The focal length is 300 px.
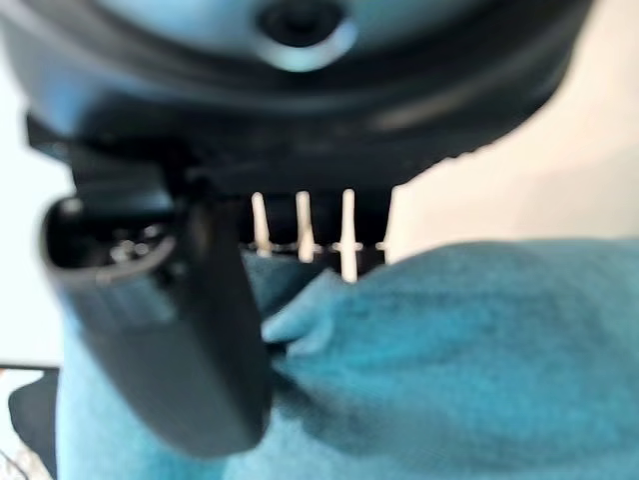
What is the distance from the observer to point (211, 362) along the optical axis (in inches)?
2.76

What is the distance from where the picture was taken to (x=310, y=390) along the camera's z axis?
10.5 centimetres

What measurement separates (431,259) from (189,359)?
85mm

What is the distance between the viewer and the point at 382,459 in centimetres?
10.1

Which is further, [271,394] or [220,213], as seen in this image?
[271,394]

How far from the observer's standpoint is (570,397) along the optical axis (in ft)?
0.315

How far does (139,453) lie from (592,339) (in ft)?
0.517

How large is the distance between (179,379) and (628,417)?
5.30 inches

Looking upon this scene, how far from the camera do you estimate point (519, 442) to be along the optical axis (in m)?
0.098

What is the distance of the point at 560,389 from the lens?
0.097 metres

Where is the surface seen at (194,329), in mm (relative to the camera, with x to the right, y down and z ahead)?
(-26, 17, 64)

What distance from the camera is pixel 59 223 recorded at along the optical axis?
63 mm

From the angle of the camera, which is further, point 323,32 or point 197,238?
point 197,238

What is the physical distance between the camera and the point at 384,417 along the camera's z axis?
0.104 metres

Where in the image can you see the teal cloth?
(480,360)

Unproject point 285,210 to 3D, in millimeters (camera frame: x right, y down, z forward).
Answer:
(-14, -17, 125)

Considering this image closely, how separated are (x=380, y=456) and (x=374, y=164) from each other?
0.314 ft
